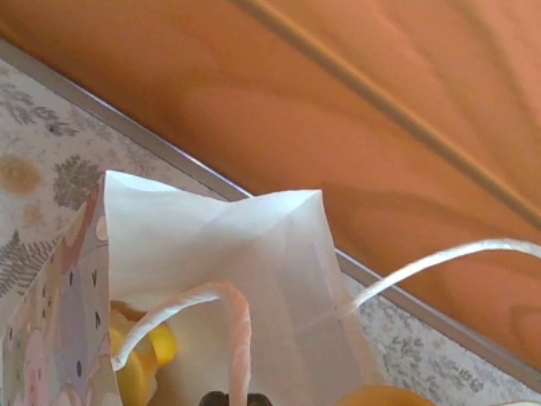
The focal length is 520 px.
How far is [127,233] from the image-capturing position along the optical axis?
9.02 inches

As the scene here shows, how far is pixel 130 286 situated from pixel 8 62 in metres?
0.34

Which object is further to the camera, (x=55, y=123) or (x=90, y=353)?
(x=55, y=123)

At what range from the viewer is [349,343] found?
0.750 ft

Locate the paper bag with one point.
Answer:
(223, 253)

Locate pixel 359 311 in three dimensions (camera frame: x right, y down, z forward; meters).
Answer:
(0.107, 0.132, 0.634)

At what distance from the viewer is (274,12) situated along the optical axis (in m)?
0.48

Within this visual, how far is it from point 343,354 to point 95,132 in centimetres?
38.8

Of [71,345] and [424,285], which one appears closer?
[71,345]

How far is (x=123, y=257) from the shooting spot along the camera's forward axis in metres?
0.25

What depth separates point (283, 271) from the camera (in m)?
0.26

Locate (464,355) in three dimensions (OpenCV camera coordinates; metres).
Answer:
(0.260, 0.207, 0.714)

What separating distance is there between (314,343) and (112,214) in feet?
0.36

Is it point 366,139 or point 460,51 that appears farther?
point 366,139

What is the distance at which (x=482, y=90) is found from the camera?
0.51 m

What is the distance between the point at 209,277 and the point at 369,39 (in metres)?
0.30

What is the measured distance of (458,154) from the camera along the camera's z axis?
0.56 m

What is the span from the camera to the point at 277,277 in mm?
261
